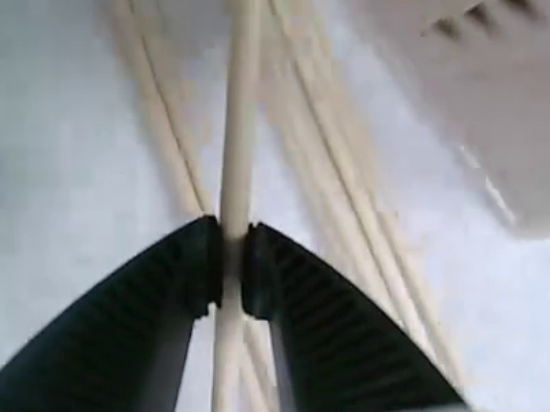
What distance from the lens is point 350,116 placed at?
18.8 centimetres

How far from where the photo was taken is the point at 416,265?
0.643ft

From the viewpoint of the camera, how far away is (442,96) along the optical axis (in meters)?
0.187

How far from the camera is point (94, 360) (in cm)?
9.7

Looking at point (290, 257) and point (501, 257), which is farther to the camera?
point (501, 257)

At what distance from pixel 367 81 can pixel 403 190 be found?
0.117 ft

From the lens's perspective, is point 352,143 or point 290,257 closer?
point 290,257

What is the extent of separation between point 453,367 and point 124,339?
13.1 centimetres

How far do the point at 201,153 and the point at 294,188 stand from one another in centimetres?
3.0

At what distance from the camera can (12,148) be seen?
0.559ft

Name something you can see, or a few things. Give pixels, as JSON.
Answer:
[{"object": "basket", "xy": [519, 33]}]

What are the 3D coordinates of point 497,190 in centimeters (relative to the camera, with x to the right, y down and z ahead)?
(7.1, -0.5, 20.0)

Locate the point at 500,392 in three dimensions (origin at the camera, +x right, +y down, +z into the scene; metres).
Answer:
(0.072, 0.060, 0.205)

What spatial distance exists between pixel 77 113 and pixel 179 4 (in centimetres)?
4.3

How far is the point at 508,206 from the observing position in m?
0.201

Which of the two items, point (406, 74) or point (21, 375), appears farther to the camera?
point (406, 74)

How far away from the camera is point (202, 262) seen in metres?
0.128

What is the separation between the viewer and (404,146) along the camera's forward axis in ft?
0.632
